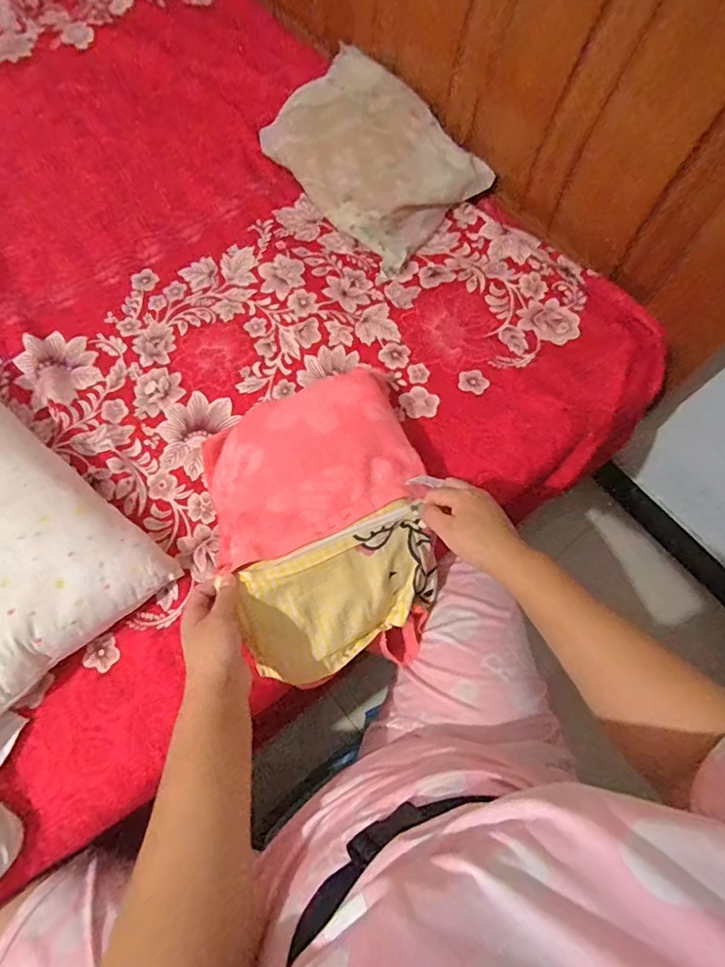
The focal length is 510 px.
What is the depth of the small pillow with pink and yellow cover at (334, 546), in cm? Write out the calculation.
Opposite edges: (325, 377), (400, 664)
True size: about 35.0 cm
Apparent size = sqrt((400 - 325)^2 + (664 - 377)^2) = 297 px
Depth = focal length * true size / apparent size = 510 * 35.0 / 297 = 60.1 cm
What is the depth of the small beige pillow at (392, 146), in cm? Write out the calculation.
Opposite edges: (298, 88), (438, 227)
True size: about 33.1 cm
Apparent size = sqrt((438 - 298)^2 + (227 - 88)^2) = 197 px
Depth = focal length * true size / apparent size = 510 * 33.1 / 197 = 85.7 cm
